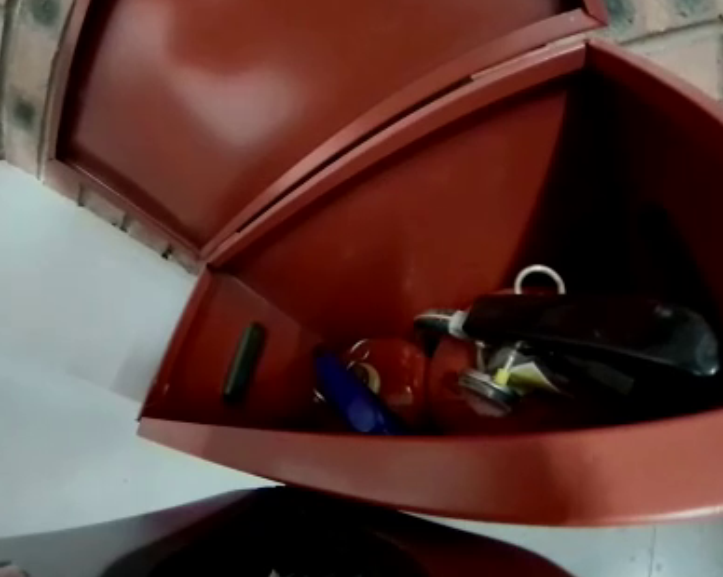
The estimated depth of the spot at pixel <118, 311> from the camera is 231 mm.
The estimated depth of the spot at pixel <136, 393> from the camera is 217 mm.
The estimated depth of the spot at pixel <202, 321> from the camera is 235 mm.
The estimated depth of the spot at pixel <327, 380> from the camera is 213 mm.
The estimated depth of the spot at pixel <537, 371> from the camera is 120 mm.
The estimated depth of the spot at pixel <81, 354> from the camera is 185 mm.
